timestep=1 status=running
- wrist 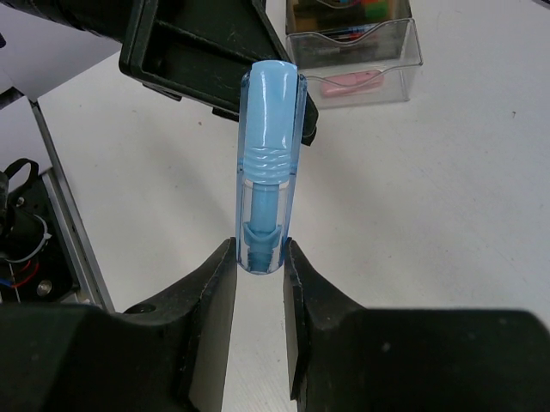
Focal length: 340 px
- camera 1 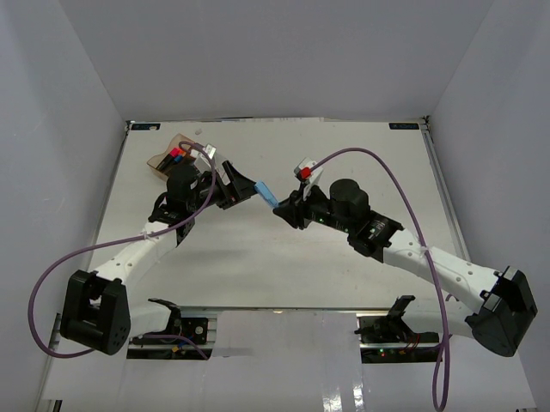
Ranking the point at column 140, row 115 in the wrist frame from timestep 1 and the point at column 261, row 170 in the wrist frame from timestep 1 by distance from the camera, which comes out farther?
point at column 140, row 115 in the wrist frame from timestep 1
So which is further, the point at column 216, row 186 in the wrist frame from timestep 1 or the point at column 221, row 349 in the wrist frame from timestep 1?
point at column 216, row 186 in the wrist frame from timestep 1
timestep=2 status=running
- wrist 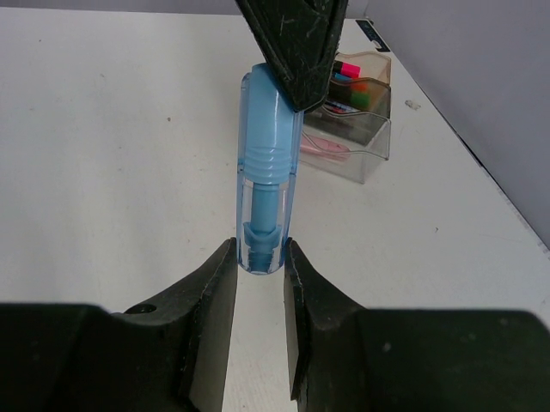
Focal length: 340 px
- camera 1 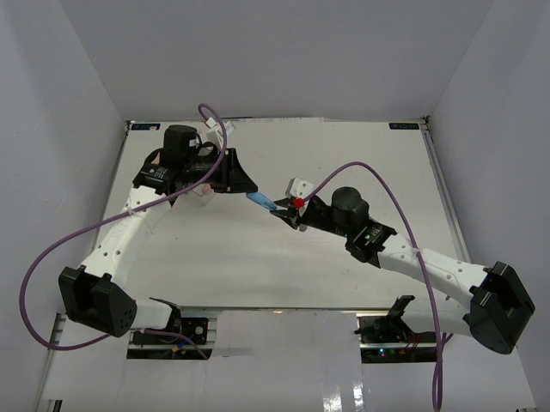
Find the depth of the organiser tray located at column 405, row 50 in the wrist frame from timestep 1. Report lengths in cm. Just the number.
45.8
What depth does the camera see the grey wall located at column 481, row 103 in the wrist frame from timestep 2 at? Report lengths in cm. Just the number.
58.6
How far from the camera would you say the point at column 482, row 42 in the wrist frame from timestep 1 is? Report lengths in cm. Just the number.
46.0
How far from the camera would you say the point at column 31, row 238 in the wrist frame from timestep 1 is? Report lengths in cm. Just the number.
41.4
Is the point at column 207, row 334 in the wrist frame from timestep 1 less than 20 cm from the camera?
Yes.
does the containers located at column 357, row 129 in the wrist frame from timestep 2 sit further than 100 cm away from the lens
No.
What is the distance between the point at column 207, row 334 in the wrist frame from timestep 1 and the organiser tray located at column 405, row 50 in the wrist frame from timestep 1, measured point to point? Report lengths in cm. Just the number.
49.2
